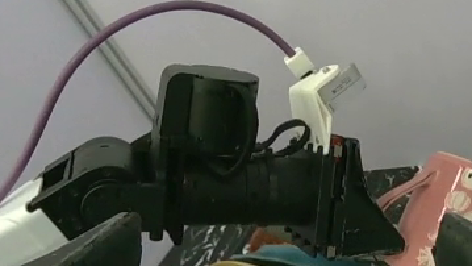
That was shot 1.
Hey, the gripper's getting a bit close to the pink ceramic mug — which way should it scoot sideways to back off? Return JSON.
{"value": "left"}

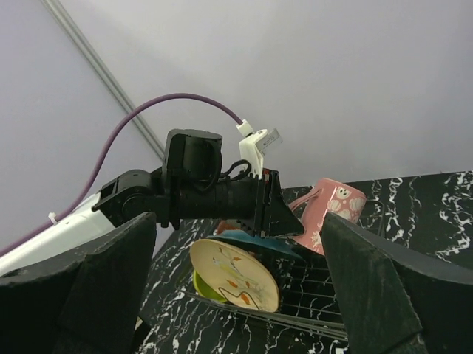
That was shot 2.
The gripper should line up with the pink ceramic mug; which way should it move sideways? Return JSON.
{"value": "right"}

